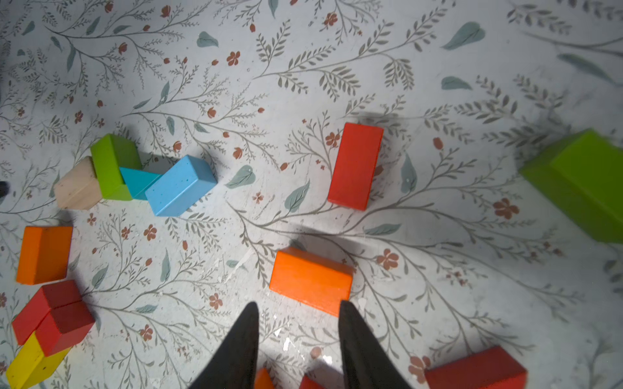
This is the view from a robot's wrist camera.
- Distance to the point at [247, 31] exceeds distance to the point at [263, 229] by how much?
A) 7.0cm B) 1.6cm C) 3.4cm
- C) 3.4cm
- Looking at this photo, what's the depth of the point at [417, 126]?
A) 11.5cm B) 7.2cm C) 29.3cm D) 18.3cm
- D) 18.3cm
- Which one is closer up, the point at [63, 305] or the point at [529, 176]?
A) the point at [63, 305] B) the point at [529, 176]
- B) the point at [529, 176]
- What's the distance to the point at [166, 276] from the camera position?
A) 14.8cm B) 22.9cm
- B) 22.9cm
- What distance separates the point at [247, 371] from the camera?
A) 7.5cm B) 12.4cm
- A) 7.5cm
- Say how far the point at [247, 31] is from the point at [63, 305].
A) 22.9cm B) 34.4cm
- B) 34.4cm
